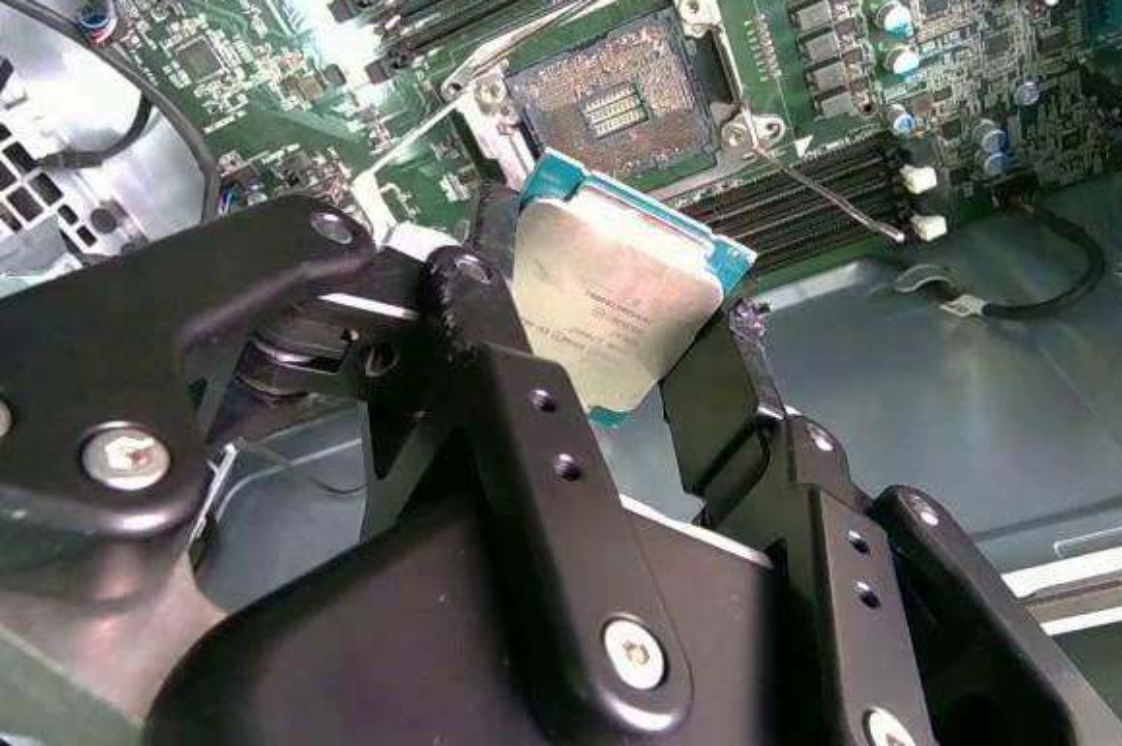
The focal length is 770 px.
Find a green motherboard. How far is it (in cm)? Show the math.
Position in the image: (616, 18)
Edge pixels: (149, 73), (1080, 73)
Size in pixels = 1080 − 149 = 931 px
Physical size ≈ 31.2 cm
Depth = focal length × physical size ÷ size in pixels = 770 × 31.2 ÷ 931 = 25.8 cm
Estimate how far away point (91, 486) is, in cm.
5.8
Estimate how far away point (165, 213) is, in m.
0.304
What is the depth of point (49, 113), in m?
0.281
